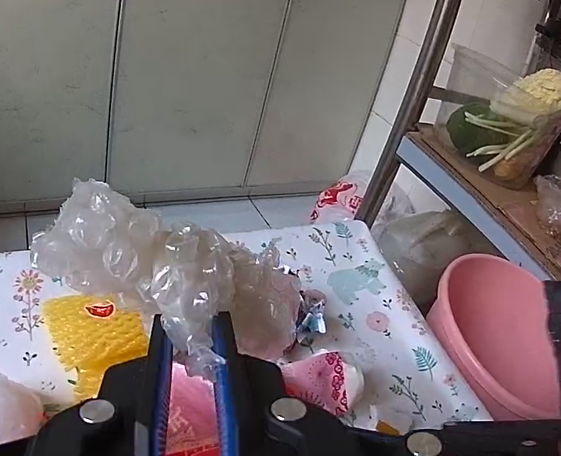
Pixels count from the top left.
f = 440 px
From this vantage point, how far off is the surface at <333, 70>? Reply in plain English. Seen from the camera, the surface at <333, 70> lies at a depth of 45.1 inches.
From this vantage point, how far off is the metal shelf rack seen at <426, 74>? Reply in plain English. Seen from the camera, the metal shelf rack seen at <426, 74> lies at a depth of 25.4 inches.
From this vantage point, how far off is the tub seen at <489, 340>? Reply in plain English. Seen from the camera, the tub seen at <489, 340> lies at a depth of 21.3 inches.
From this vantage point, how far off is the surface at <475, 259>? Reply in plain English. Seen from the camera, the surface at <475, 259> lies at a depth of 19.0 inches.
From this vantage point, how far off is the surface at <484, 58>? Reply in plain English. Seen from the camera, the surface at <484, 58> lies at a depth of 27.6 inches.
